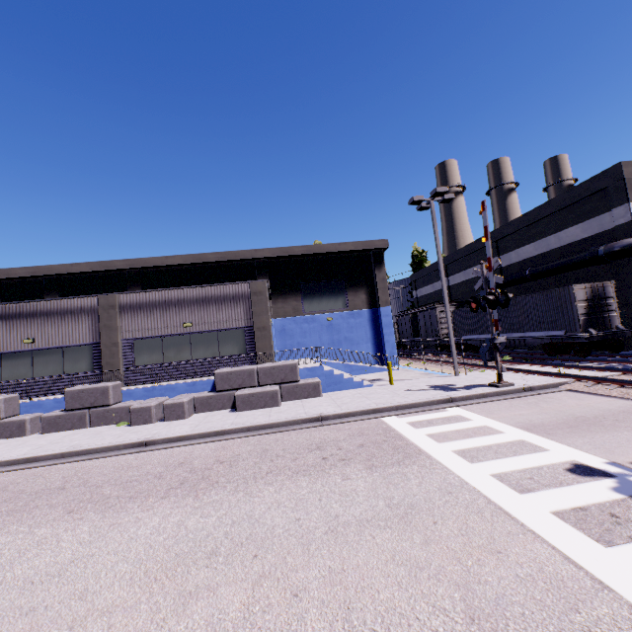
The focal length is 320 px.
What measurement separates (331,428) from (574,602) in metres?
7.73

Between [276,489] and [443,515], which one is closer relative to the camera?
[443,515]

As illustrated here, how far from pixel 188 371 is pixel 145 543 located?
507 inches

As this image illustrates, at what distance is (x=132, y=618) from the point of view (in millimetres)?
3658

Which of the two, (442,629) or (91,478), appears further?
(91,478)

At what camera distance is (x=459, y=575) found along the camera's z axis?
375 centimetres

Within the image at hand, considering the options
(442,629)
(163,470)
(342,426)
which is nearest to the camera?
(442,629)

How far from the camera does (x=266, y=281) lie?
17984 millimetres

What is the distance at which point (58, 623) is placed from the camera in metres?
3.71

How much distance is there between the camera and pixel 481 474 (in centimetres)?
618

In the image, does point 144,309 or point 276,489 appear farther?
point 144,309

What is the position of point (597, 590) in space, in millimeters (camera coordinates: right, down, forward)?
(2985, 2901, 3346)

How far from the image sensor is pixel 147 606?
3811 mm

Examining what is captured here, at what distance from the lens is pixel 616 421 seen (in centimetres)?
824

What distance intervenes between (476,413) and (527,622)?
803cm

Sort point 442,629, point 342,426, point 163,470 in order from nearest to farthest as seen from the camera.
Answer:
point 442,629, point 163,470, point 342,426

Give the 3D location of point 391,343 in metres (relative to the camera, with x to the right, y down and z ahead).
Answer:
(6.37, 2.29, 26.64)

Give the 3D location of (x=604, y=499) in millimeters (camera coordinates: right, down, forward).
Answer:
(4502, 2855, 4926)

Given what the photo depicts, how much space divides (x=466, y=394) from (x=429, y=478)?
6774mm

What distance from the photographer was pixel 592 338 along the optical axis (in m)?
16.4

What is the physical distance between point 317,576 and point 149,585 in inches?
88.1

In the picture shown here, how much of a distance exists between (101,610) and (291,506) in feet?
9.58

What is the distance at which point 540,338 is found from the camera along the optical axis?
19156 mm
